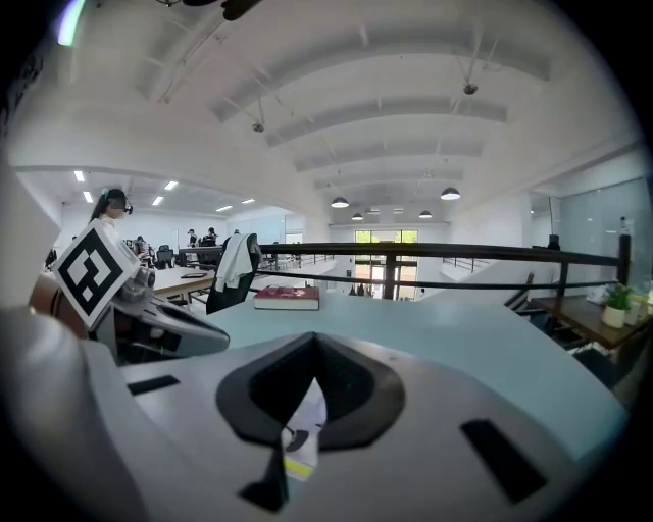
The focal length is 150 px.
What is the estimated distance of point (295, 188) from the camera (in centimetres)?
476.2

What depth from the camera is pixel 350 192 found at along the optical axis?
19.449 ft

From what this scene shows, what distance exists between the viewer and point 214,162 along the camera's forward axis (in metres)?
2.365

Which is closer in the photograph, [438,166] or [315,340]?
[315,340]

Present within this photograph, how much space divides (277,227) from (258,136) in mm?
3157

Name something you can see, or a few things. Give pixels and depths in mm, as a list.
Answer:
- black railing (430, 250): 736 mm
- book (287, 298): 612 mm

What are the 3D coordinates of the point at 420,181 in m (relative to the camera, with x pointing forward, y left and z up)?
(4.534, -3.556, 2.745)

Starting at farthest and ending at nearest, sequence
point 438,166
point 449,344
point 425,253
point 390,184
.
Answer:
point 390,184, point 438,166, point 425,253, point 449,344

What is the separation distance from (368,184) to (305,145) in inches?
106.14

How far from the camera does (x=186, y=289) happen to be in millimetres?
919

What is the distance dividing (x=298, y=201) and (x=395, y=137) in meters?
3.442

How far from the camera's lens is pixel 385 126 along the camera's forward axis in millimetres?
2733

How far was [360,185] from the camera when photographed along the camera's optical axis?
5.005 m

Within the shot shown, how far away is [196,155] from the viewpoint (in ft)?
6.579

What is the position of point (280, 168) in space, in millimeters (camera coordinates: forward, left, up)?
(4004, 1151, 2629)

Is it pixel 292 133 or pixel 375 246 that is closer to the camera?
pixel 375 246

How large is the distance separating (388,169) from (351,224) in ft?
8.683

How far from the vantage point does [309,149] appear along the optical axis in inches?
147.89
